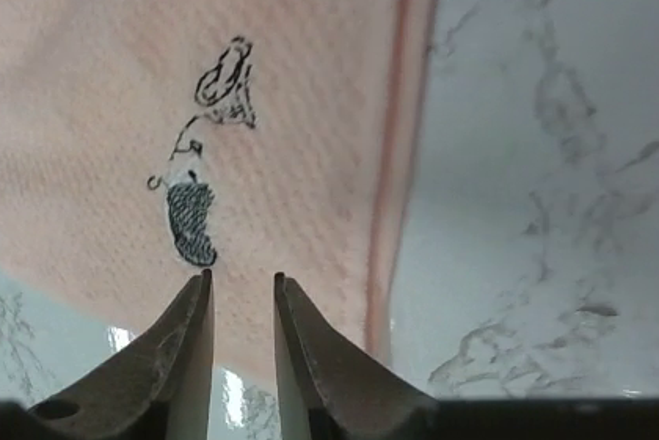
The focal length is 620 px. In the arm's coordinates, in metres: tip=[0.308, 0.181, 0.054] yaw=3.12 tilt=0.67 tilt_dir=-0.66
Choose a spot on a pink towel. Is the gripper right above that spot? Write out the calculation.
Pink towel: at (138, 38)
Going straight down, the gripper lands at: (322, 216)
Gap right in the image ≈ -0.063 m
Gap up in the image ≈ 0.046 m
Image right, in the arm's axes = (cos(yaw), sin(yaw)) = (cos(3.12), sin(3.12)) = (-1.000, 0.022)
Image up, in the arm's axes = (-sin(yaw), cos(yaw)) = (-0.022, -1.000)
Move = gap right × image right + gap up × image up = -0.063 × (-1.000, 0.022) + 0.046 × (-0.022, -1.000) = (0.062, -0.047) m
Target = tip + move = (0.308, 0.181) + (0.062, -0.047) = (0.370, 0.134) m
Length of the move = √(0.062² + (-0.047)²) = 0.078 m
Lined up (within 0.02 m)? 0.078 ≥ 0.02, so no
